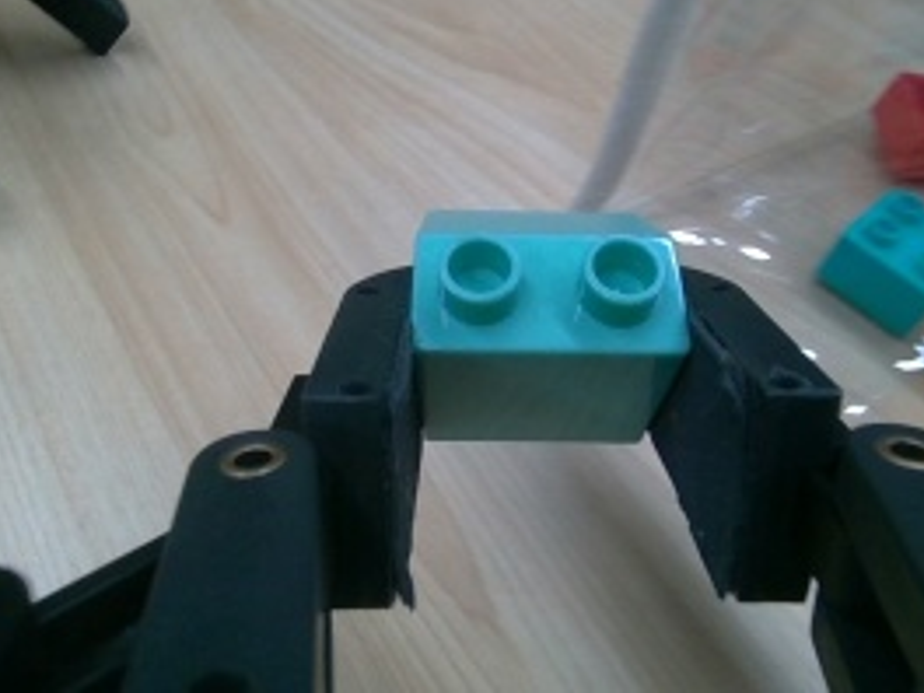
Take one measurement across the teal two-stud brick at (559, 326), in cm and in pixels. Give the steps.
Real size: about 3.2 cm
Opposite edges: (414, 324), (683, 329)
Size in pixels = sqrt((683 - 414)^2 + (329 - 324)^2) = 269 px
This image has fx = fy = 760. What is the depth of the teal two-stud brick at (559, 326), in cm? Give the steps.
Depth = focal length * real size / size in pixels = 760 * 3.2 / 269 = 9.0 cm
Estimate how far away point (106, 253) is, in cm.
22.6
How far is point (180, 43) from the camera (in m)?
0.299
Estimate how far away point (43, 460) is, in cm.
18.3
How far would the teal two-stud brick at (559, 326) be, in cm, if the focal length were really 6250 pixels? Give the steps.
Depth = focal length * real size / size in pixels = 6250 * 3.2 / 269 = 74.3 cm
